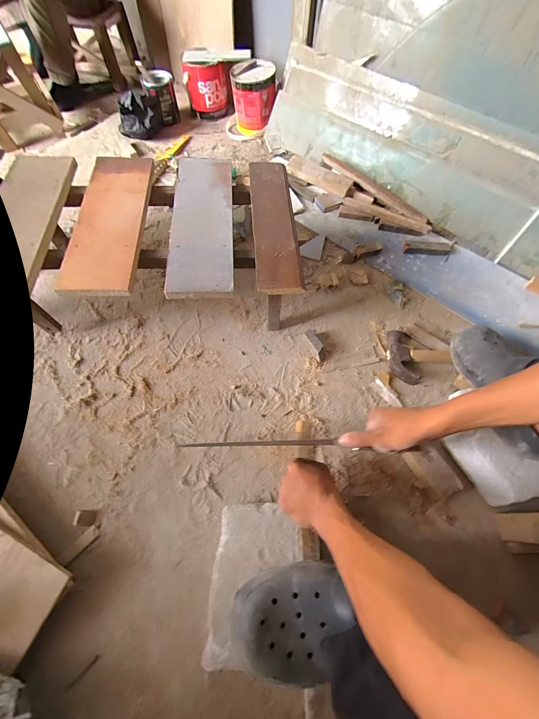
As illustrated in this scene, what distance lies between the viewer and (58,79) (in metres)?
1.066

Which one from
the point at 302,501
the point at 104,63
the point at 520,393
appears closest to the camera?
the point at 520,393

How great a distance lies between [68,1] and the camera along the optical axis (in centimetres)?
88.9

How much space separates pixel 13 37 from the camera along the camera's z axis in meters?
1.119

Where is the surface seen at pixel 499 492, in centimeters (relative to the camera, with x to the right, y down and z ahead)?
(40.6, 23.5, 49.1)

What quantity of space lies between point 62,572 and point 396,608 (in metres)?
0.519

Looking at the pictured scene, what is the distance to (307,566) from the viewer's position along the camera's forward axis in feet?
1.234

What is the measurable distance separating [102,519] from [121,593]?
124 mm

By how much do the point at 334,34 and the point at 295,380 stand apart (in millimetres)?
1026

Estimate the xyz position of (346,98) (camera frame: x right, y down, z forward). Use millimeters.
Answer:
(236, -802, 854)

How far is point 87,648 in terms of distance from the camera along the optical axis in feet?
1.430

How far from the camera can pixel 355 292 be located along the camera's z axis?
2.422ft

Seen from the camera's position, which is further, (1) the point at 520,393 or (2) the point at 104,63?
(2) the point at 104,63

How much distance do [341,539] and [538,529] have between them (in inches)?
14.76

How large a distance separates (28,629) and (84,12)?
176.1 centimetres

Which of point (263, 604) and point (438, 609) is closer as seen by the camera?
point (438, 609)

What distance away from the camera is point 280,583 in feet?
1.162

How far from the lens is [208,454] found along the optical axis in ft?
1.842

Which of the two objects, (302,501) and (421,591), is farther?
(302,501)

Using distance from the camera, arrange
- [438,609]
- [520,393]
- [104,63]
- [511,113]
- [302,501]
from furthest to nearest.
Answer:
[104,63] > [511,113] > [302,501] > [520,393] > [438,609]

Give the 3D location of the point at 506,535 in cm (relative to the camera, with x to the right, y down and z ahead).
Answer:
(42.0, 31.2, 49.4)

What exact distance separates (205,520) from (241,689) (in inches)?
9.28

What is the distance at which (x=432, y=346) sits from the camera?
67.0cm
